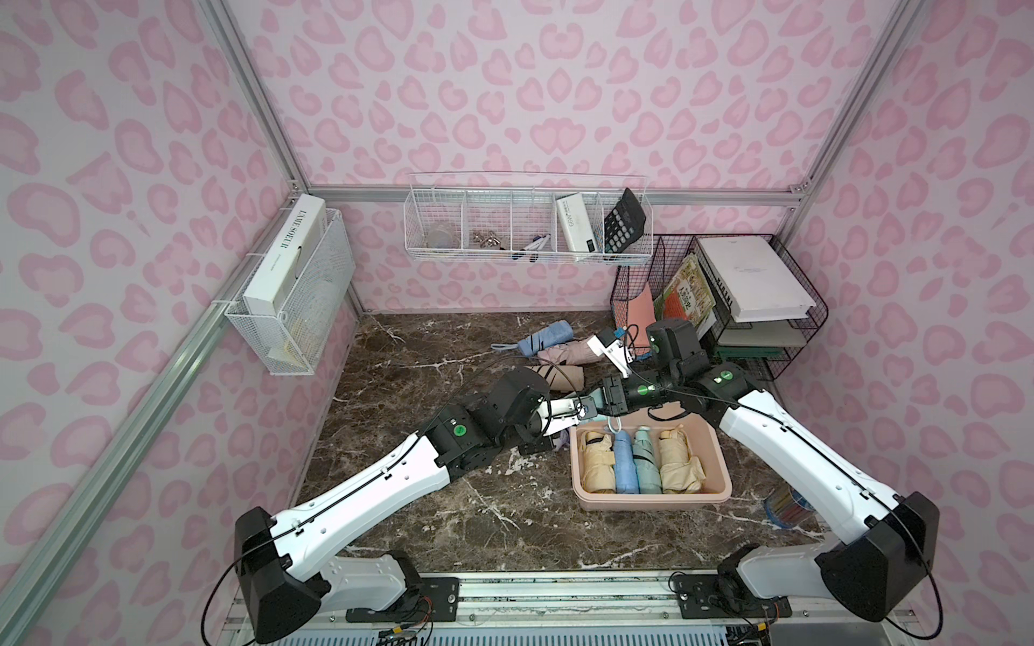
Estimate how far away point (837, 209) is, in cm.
90.8
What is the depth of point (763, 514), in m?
0.85
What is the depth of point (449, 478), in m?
0.49
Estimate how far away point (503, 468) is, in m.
0.92
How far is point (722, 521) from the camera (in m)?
0.84
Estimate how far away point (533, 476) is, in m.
0.90
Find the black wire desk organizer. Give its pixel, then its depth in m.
(764, 349), 0.992 m
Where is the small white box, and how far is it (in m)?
(575, 216), 0.929 m
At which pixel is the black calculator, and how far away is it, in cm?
(623, 225), 93.6 cm
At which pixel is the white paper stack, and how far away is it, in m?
(757, 285), 0.943 m
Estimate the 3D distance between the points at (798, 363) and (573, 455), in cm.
68.1
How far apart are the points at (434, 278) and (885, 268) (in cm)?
105.6
